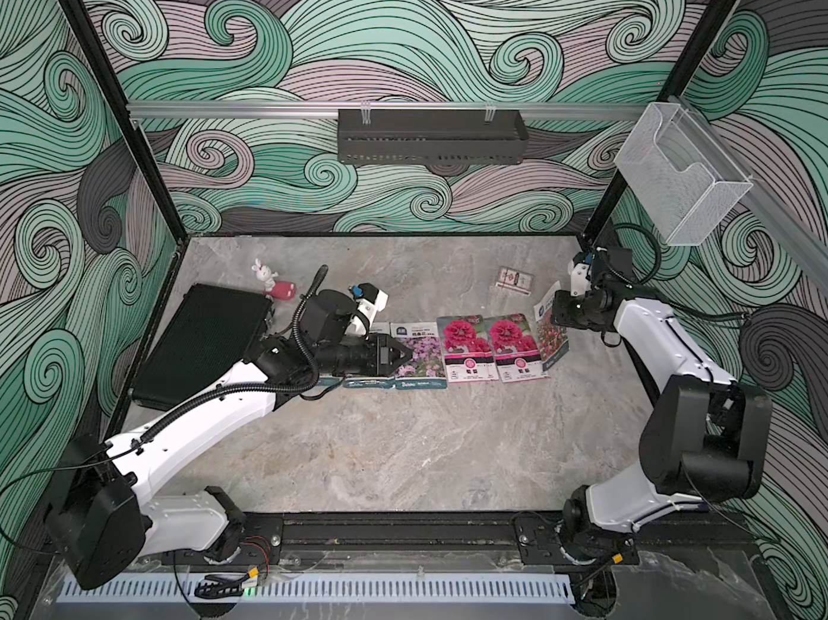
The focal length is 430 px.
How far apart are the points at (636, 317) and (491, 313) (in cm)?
47.9
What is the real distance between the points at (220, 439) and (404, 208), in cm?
85.1
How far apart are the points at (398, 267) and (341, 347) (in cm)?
54.9
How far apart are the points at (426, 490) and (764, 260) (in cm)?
71.5
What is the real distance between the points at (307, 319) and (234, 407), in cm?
14.9
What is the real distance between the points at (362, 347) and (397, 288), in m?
0.470
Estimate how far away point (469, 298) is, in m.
1.096
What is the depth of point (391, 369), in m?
0.684
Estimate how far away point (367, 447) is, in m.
0.858
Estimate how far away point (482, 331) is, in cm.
102.0
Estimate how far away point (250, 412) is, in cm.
51.9
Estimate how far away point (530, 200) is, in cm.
120.3
